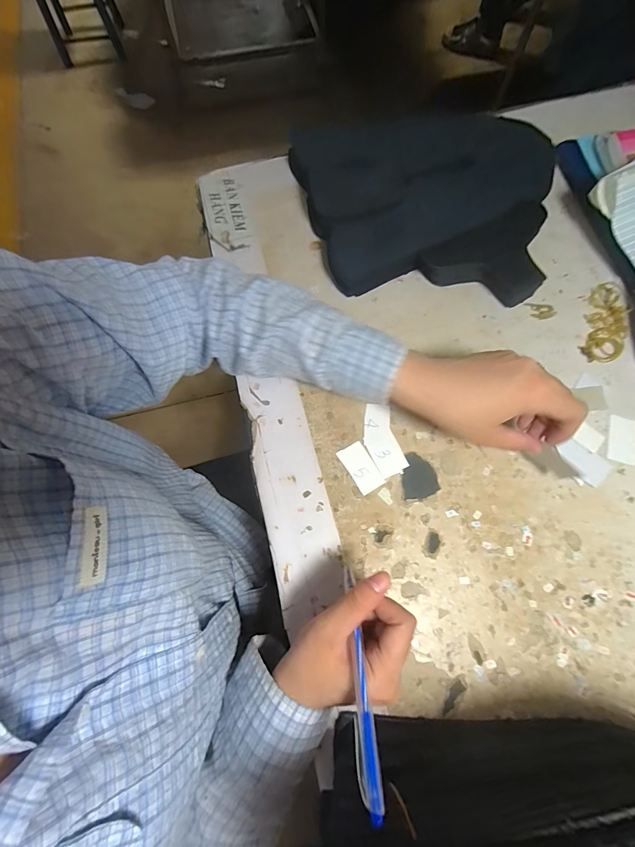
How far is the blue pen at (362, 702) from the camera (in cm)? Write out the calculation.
Edge pixels: (344, 568), (375, 828)
True size across the line of sight ≈ 16.2 cm
Apparent size = √((375 - 344)² + (828 - 568)²) = 262 px
Focal length ≈ 370 px
Depth = focal length × true size / apparent size = 370 × 16.2 / 262 = 22.9 cm
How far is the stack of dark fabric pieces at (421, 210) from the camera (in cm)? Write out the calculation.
Edge pixels: (290, 168), (555, 168)
True size across the line of sight ≈ 29.3 cm
Apparent size = 555 - 290 = 265 px
Depth = focal length × true size / apparent size = 370 × 29.3 / 265 = 40.9 cm
